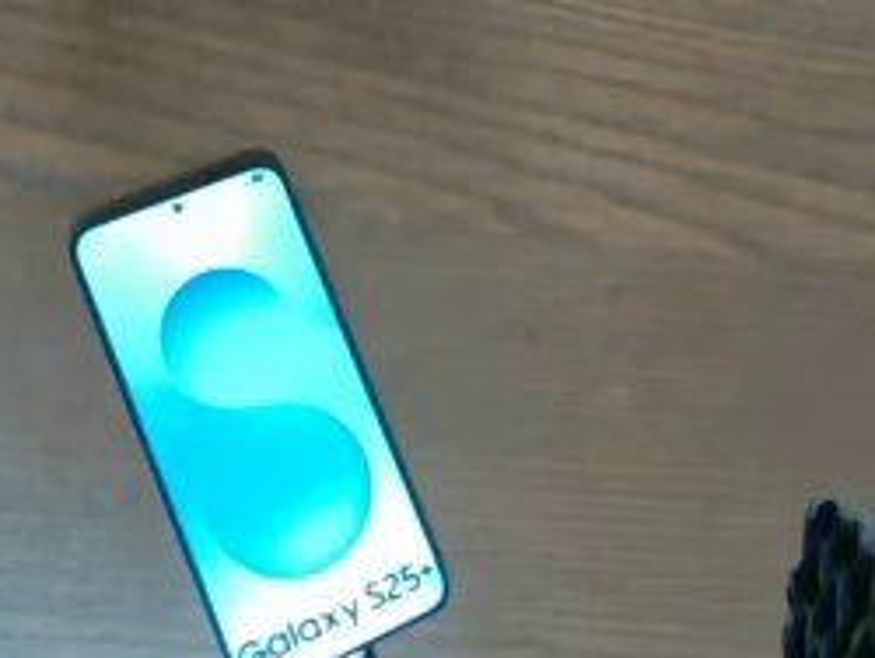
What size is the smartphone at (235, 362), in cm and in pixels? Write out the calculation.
Real size: about 16.3 cm
Edges: (163, 182), (350, 650)
Size in pixels = sqrt((350 - 163)^2 + (650 - 182)^2) = 504 px
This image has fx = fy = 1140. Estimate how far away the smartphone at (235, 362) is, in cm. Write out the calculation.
Distance = focal length * real size / size in pixels = 1140 * 16.3 / 504 = 36.9 cm
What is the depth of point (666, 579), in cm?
39.7
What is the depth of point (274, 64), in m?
0.40
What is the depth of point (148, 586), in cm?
35.8
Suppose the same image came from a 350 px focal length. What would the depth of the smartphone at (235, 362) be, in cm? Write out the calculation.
Distance = focal length * real size / size in pixels = 350 * 16.3 / 504 = 11.3 cm
